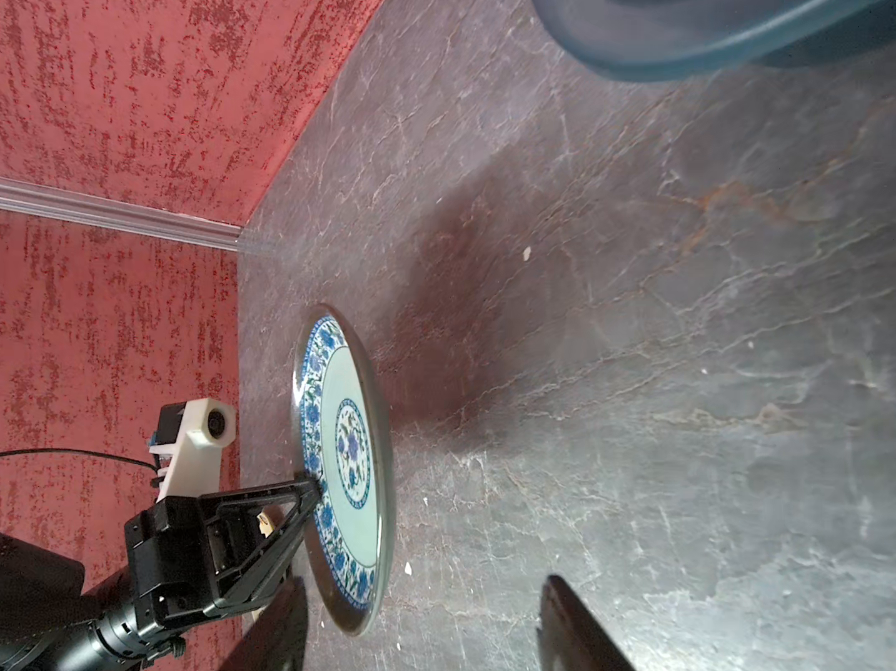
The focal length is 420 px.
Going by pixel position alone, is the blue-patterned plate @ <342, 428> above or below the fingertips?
In the photo, the blue-patterned plate @ <342, 428> is above the fingertips.
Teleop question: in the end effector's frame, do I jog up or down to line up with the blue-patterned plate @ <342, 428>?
Move down.
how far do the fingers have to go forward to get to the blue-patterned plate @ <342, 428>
Looks like 5.2 in.
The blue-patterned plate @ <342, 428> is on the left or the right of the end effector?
Left, I think.
